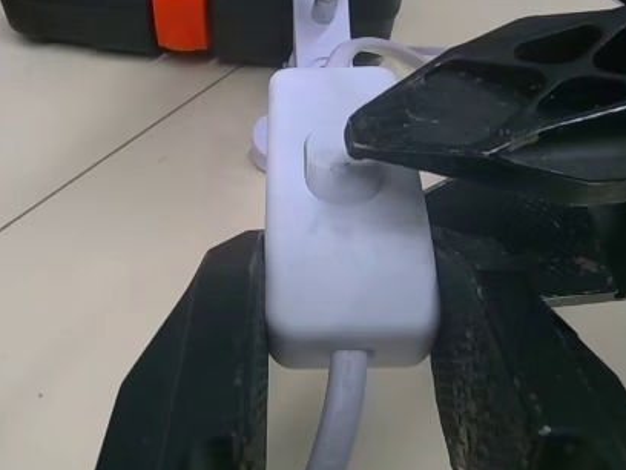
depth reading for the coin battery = Not in view.
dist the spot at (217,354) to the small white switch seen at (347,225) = 1.1 in.
